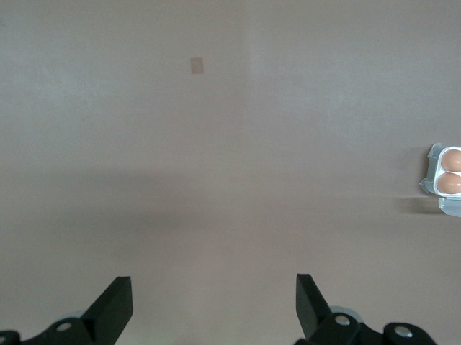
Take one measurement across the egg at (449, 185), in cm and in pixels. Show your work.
Real span ≈ 4.0 cm
Endpoints: (449, 172), (449, 193)
Span in pixels = 193 − 172 = 21 px
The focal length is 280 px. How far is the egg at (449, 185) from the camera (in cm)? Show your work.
Depth = focal length × real span / span in pixels = 280 × 4.0 / 21 = 53.3 cm
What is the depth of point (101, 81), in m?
0.542
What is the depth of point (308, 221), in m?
0.592
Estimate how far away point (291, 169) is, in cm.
57.3
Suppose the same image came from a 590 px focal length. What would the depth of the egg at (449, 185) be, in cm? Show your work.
Depth = focal length × real span / span in pixels = 590 × 4.0 / 21 = 112.4 cm
